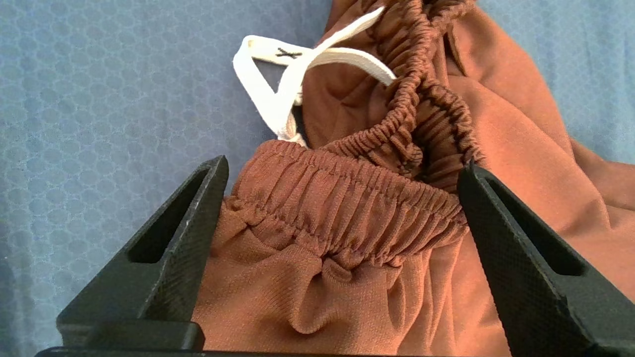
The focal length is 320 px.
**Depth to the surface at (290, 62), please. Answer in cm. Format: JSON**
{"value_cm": 18.8}

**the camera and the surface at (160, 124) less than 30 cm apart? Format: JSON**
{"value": true}

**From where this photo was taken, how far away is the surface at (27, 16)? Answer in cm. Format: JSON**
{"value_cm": 14.8}

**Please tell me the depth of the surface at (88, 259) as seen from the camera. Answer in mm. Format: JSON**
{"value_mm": 147}

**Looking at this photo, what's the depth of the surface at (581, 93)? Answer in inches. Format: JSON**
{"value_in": 12.5}

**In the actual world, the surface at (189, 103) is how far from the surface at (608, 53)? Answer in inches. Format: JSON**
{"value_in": 16.6}

